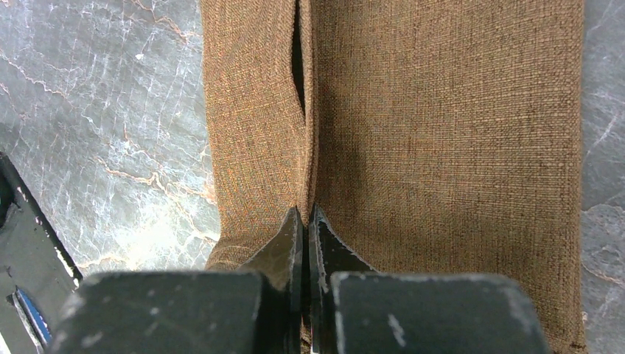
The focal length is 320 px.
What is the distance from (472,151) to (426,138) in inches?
0.75

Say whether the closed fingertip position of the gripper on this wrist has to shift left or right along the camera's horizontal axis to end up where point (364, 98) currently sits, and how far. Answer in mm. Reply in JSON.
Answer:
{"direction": "right", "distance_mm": 26}

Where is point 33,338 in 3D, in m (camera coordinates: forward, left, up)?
(0.260, 0.228, -0.132)

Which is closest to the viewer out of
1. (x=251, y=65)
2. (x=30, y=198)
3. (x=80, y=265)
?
(x=251, y=65)

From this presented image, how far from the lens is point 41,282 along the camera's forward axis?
260 millimetres

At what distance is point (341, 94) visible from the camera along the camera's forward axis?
5.82 inches

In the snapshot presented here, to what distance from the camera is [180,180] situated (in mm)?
198

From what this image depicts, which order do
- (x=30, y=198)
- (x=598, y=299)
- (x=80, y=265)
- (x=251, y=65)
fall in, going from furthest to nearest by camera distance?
(x=30, y=198), (x=80, y=265), (x=251, y=65), (x=598, y=299)

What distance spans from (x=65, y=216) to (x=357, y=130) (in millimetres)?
242

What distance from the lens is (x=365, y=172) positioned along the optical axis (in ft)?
0.480

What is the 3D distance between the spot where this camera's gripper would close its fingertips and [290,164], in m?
0.025

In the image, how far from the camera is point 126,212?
21.9 cm

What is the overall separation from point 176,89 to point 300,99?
94mm

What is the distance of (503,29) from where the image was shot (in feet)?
0.403

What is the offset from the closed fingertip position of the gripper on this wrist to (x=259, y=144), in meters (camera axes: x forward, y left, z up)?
(0.008, 0.024, 0.033)

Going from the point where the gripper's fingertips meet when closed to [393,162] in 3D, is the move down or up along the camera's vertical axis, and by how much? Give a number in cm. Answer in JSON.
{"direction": "up", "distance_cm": 2.4}

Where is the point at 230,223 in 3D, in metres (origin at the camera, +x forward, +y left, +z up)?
(0.170, 0.043, -0.024)

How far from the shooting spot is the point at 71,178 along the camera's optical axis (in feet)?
0.797

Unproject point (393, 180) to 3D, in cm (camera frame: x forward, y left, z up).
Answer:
(14.2, -3.7, -0.1)

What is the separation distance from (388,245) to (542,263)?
5.7 cm

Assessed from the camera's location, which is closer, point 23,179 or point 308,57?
point 308,57

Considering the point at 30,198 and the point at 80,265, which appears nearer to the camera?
the point at 80,265

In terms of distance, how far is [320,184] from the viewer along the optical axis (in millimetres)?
153

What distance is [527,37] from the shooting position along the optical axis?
0.119 m

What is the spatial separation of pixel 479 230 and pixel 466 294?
0.357ft

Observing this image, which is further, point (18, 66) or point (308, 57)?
point (18, 66)

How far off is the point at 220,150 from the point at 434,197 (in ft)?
0.355
